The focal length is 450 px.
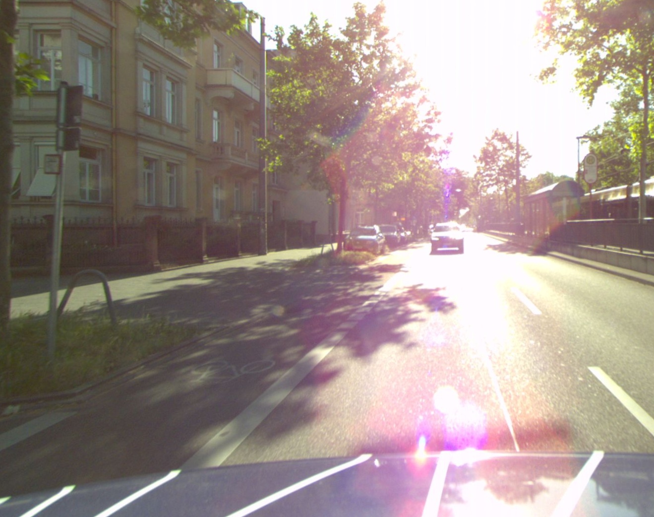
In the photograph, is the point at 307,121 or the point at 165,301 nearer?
the point at 165,301

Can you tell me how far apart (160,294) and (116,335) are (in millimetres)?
5701

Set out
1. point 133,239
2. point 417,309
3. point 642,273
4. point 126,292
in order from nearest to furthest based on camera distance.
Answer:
point 417,309 → point 642,273 → point 126,292 → point 133,239

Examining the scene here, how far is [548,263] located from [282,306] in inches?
477

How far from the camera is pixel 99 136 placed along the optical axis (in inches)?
773

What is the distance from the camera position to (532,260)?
18.9m

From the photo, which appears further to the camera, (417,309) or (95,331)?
(417,309)

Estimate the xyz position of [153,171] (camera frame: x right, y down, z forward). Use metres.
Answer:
(-7.25, -3.93, 22.64)

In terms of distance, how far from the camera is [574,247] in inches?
680

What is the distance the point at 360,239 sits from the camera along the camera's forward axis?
23.8m

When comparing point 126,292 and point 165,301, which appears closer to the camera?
point 165,301

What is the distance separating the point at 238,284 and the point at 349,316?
5973mm

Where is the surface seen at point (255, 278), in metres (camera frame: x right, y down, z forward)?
(-2.02, 0.58, 15.55)

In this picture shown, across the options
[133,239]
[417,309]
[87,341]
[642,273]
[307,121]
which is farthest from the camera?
[133,239]

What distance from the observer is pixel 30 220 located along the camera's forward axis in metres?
19.0

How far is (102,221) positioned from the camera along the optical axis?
65.4 feet

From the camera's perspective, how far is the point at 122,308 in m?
10.9

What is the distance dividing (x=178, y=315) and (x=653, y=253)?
10.8 m

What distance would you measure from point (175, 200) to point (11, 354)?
19.0 metres

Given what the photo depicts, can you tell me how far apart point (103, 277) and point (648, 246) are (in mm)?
16377

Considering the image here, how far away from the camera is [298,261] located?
21179mm

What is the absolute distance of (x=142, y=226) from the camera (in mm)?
18335

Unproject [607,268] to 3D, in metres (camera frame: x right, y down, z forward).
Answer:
(8.74, 0.38, 12.48)
